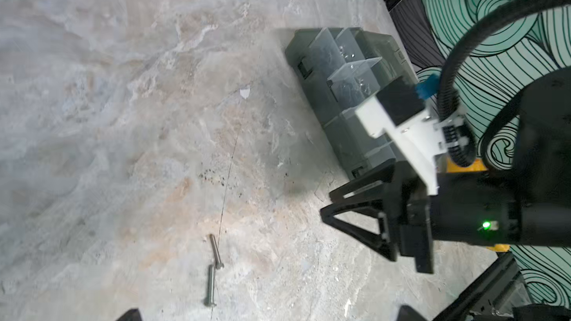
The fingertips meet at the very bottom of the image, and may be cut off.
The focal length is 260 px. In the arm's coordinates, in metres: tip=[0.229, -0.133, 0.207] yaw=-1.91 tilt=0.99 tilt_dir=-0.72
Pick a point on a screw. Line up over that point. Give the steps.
Screw: pixel (217, 258)
Where the gripper would land: (168, 301)
Offset right in the image ~ 0.045 m
Offset up in the image ~ 0.039 m
Image right, in the arm's axes = (cos(yaw), sin(yaw)) = (cos(-1.91), sin(-1.91)) = (-0.333, -0.943)
Image up, in the arm's axes = (-sin(yaw), cos(yaw)) = (0.943, -0.333)
Move = offset right * image right + offset up * image up = 0.045 * (-0.333, -0.943) + 0.039 * (0.943, -0.333) = (0.022, -0.055) m
New position = tip + move = (0.229, -0.133) + (0.022, -0.055) = (0.251, -0.188) m
Length of the move = sqrt(0.022**2 + (-0.055)**2) = 0.059 m
Lined up before the move (within 0.02 m)? 0.059 >= 0.02, so no
